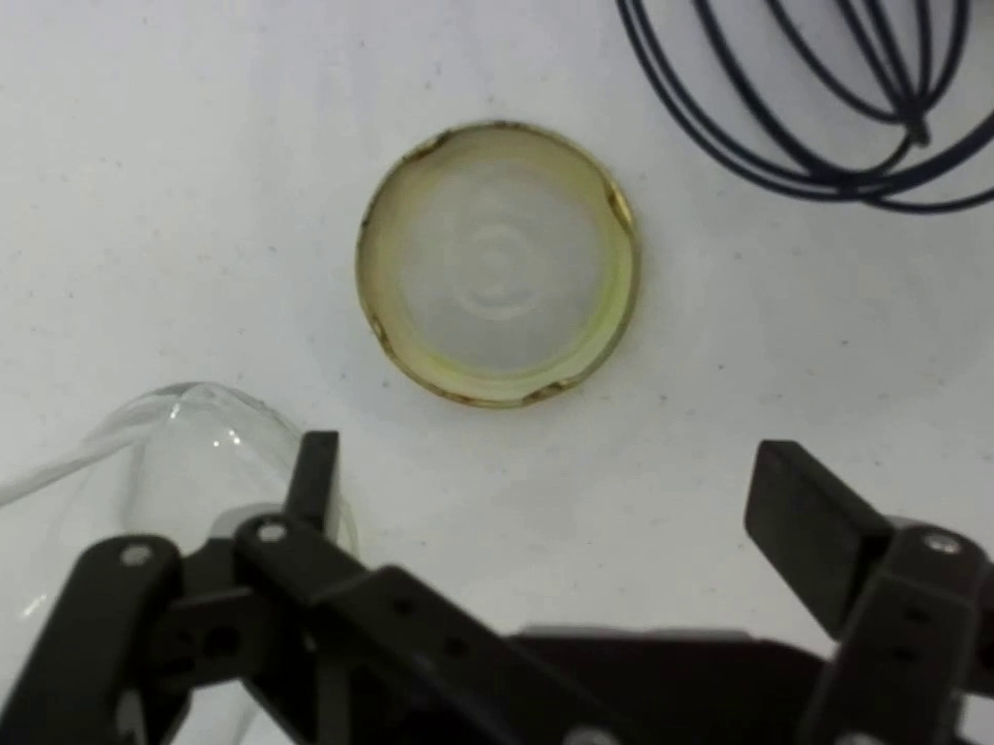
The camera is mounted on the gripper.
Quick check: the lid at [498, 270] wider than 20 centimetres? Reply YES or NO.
NO.
